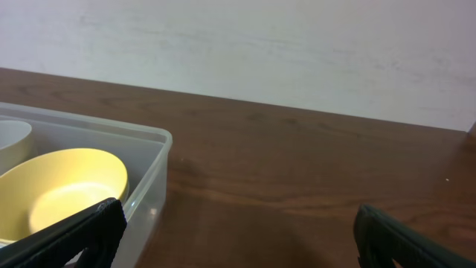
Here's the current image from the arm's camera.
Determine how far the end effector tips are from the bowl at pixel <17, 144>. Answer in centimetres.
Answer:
26.1 cm
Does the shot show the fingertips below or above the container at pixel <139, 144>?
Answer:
below
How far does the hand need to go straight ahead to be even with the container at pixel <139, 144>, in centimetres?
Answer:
17.4 cm
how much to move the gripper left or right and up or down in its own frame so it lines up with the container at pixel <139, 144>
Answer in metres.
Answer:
0.112 m left; 0.055 m down
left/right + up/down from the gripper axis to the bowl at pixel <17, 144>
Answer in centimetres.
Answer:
21.8 cm left; 3.8 cm down
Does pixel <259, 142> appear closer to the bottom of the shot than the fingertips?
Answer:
no
